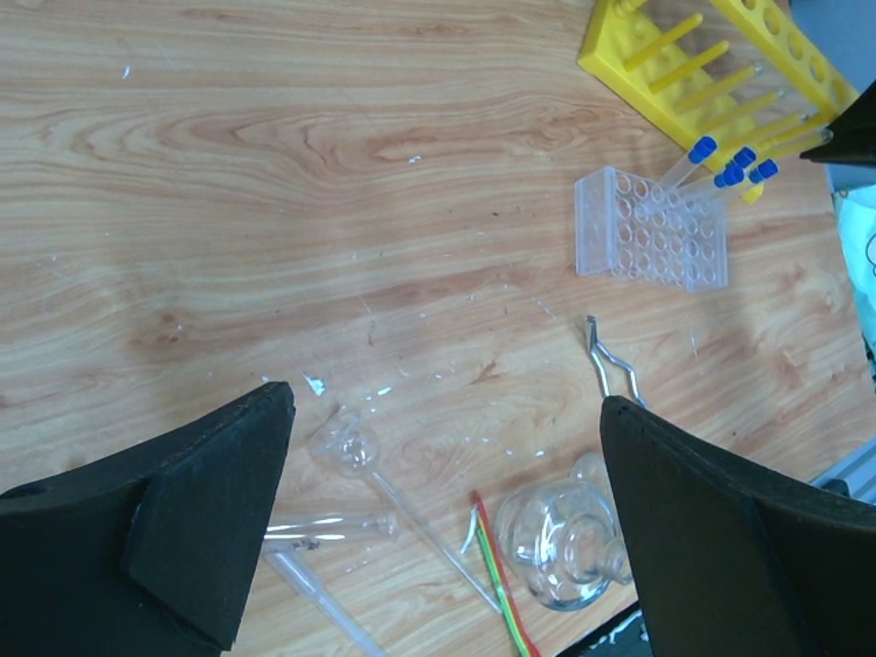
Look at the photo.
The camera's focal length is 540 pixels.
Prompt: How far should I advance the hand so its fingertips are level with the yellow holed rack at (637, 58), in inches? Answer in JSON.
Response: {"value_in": 14.6}

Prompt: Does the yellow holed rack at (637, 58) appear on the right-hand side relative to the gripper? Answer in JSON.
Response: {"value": true}

